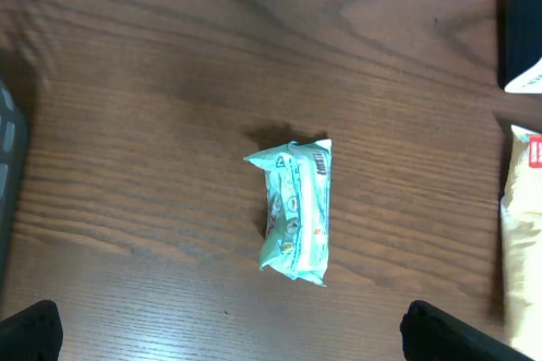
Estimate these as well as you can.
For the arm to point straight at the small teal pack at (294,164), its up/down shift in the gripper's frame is 2.8 cm down.
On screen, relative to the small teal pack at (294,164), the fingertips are lower.
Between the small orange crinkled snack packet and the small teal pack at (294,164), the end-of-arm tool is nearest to the small teal pack.
